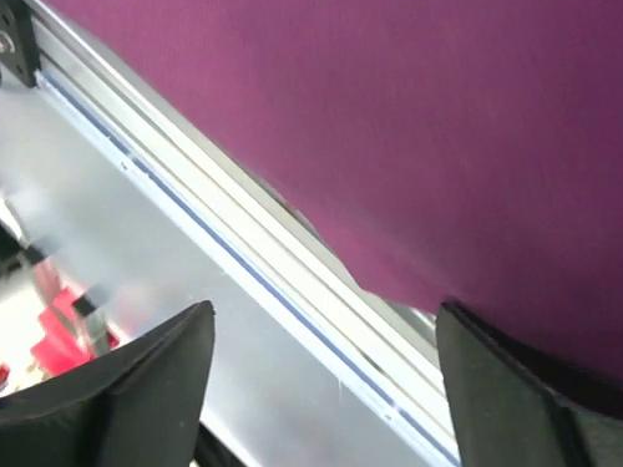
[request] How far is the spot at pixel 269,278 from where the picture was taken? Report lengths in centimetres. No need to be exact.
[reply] ~31 centimetres
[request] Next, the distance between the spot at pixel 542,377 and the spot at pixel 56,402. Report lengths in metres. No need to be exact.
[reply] ~0.08 metres
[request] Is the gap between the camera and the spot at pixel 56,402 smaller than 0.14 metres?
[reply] yes
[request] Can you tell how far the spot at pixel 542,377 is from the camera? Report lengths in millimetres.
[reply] ~86 millimetres
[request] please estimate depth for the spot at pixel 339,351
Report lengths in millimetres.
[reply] ~306 millimetres
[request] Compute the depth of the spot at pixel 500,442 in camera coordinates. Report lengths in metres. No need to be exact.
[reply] ~0.09 metres
